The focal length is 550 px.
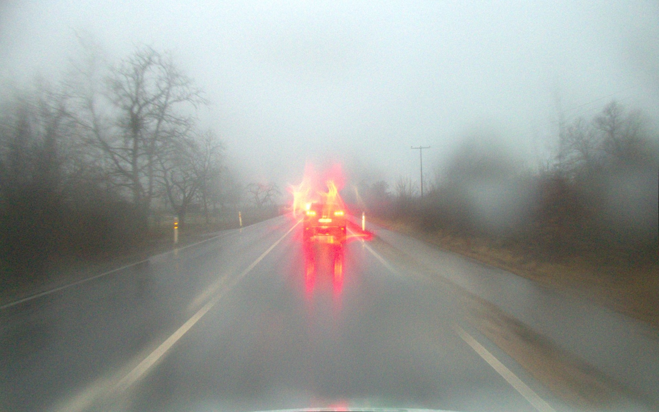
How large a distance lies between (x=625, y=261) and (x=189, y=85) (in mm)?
20780

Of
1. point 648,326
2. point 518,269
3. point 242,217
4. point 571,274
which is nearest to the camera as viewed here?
point 648,326

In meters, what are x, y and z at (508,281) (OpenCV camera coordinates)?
(3.91, 1.69, 12.49)

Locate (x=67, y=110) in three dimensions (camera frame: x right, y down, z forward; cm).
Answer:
(-919, -301, 1907)

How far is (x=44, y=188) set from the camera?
56.6 ft

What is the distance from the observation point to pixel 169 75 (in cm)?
2670

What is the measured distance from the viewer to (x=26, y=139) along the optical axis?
56.9ft

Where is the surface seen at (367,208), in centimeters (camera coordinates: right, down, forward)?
(189, 33, 3251)

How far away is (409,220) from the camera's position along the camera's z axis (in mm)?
40494

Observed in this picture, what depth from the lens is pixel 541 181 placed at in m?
16.3

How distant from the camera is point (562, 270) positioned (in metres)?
13.7

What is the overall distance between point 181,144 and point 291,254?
31.0ft

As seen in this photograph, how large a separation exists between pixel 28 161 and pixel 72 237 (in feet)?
16.1

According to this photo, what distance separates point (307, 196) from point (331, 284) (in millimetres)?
3340

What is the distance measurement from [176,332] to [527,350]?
4063 millimetres

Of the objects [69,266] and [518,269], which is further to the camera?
[69,266]

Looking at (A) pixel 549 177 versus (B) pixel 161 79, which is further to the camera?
(B) pixel 161 79

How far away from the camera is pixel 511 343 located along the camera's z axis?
6501 millimetres

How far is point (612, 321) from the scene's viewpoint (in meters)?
8.32

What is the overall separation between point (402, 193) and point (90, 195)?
83.8 feet

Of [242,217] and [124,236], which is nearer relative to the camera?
[124,236]

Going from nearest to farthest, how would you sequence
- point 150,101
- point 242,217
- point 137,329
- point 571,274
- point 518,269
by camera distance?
point 137,329 → point 571,274 → point 518,269 → point 150,101 → point 242,217

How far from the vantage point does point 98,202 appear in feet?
80.9
